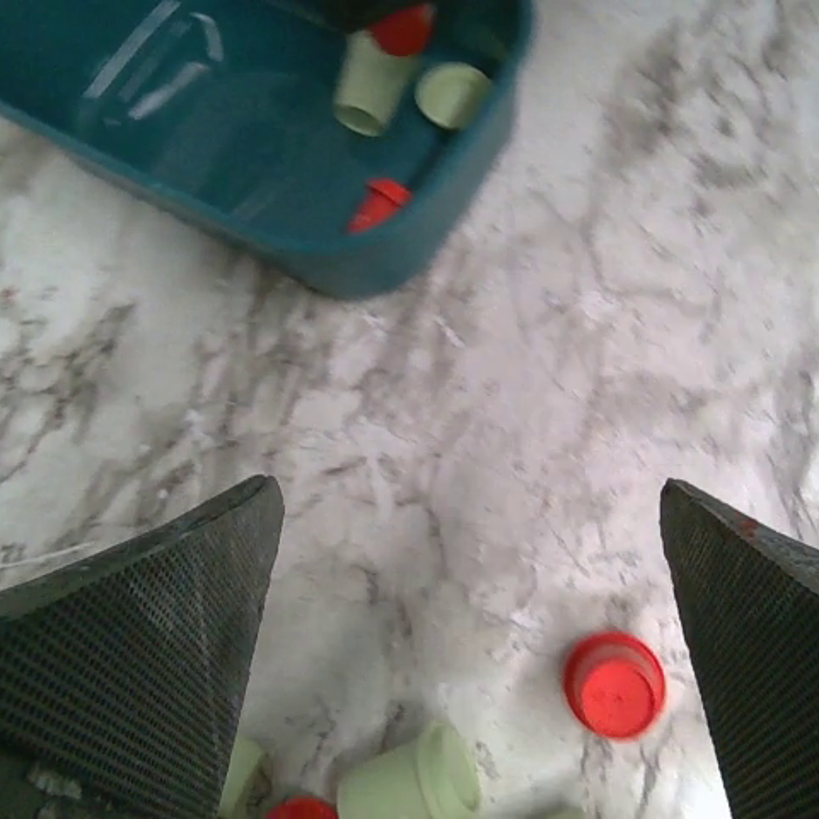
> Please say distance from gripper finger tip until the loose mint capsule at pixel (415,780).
12.5 cm
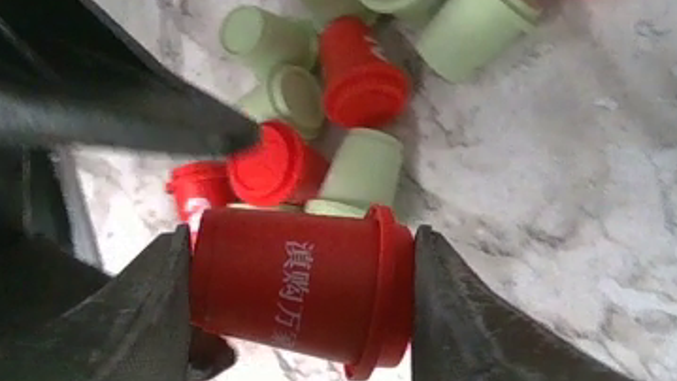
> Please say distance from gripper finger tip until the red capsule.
1.4 cm
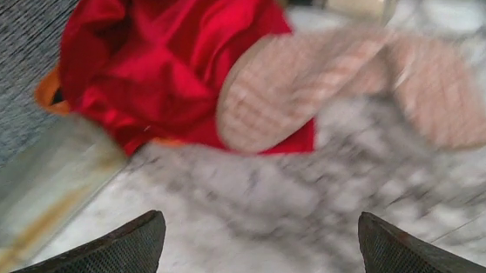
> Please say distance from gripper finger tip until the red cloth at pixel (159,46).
22.7 cm
